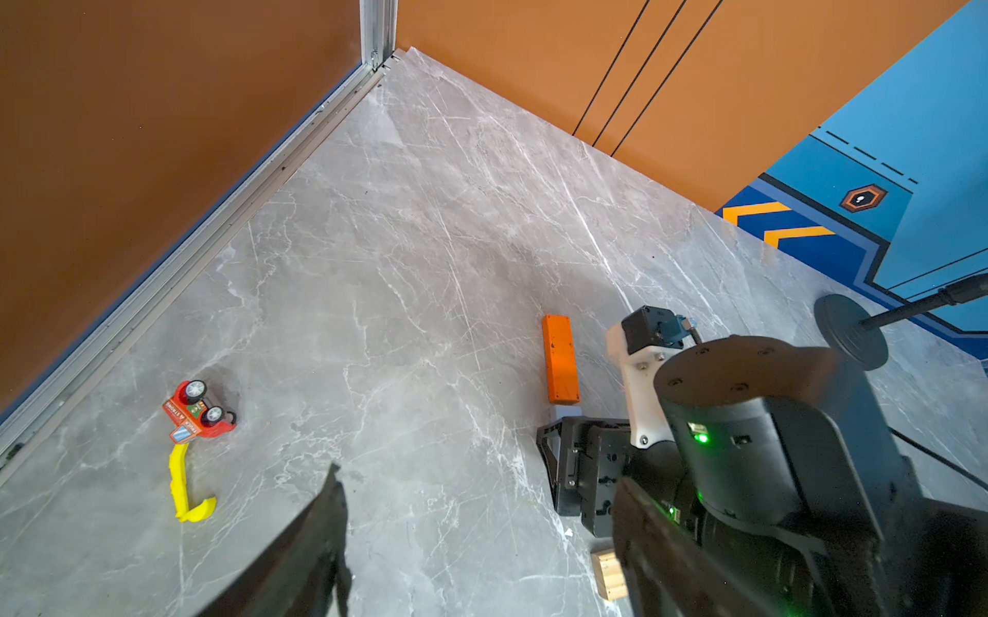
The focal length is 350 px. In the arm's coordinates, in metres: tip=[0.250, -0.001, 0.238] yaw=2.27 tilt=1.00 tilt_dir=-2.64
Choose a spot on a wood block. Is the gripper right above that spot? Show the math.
Wood block: at (609, 575)
Where the gripper would land: (403, 503)
Error right in the image ~ 0.173 m
Error up in the image ~ -0.051 m
Image right, in the arm's axes = (cos(yaw), sin(yaw)) = (cos(2.27), sin(2.27)) = (-0.644, 0.765)
Image up, in the arm's axes = (-sin(yaw), cos(yaw)) = (-0.765, -0.644)
Move = error right * image right + error up * image up = 0.173 * (-0.644, 0.765) + (-0.051) * (-0.765, -0.644) = (-0.072, 0.165) m
New position = tip + move = (0.250, -0.001) + (-0.072, 0.165) = (0.178, 0.164) m
Length of the move = sqrt((-0.072)**2 + 0.165**2) = 0.180 m
Lined up (within 0.02 m)? 0.180 >= 0.02, so no
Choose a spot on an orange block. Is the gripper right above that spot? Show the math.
Orange block: at (557, 332)
Where the gripper would land: (403, 503)
Error right in the image ~ 0.147 m
Error up in the image ~ 0.151 m
Image right, in the arm's axes = (cos(yaw), sin(yaw)) = (cos(2.27), sin(2.27)) = (-0.644, 0.765)
Image up, in the arm's axes = (-sin(yaw), cos(yaw)) = (-0.765, -0.644)
Move = error right * image right + error up * image up = 0.147 * (-0.644, 0.765) + 0.151 * (-0.765, -0.644) = (-0.210, 0.015) m
New position = tip + move = (0.250, -0.001) + (-0.210, 0.015) = (0.040, 0.014) m
Length of the move = sqrt((-0.210)**2 + 0.015**2) = 0.211 m
Lined up (within 0.02 m)? 0.211 >= 0.02, so no
